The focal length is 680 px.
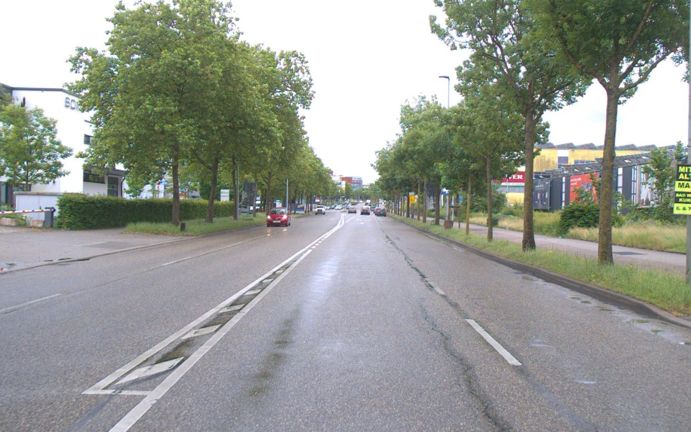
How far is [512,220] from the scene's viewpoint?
5623 cm

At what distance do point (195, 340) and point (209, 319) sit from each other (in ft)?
4.79

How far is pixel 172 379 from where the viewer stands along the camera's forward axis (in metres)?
6.14

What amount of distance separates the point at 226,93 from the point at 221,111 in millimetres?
2913

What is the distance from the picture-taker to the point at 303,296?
1171 cm

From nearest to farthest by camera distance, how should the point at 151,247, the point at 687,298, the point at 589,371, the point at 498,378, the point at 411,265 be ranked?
the point at 498,378 < the point at 589,371 < the point at 687,298 < the point at 411,265 < the point at 151,247

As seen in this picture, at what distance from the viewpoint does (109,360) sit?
22.5 ft

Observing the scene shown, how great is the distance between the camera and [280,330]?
27.4 ft

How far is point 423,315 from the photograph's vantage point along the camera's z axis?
10117 millimetres

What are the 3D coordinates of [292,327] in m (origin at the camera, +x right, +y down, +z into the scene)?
(-0.67, 1.37, 8.82)

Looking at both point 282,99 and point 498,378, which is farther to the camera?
point 282,99

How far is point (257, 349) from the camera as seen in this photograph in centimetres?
738

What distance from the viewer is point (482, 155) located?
30588 millimetres

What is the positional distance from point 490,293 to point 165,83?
94.1 ft

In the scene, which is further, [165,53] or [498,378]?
[165,53]

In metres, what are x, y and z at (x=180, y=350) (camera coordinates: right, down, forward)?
(-1.72, 1.34, 7.19)

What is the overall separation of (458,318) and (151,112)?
26.4 m

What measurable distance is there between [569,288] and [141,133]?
24.7 m

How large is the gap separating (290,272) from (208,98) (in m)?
22.5

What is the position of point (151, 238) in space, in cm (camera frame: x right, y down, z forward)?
(-902, 99, 3205)

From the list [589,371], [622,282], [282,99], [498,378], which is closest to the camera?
[498,378]

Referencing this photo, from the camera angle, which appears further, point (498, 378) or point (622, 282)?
point (622, 282)

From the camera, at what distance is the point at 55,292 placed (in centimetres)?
1258
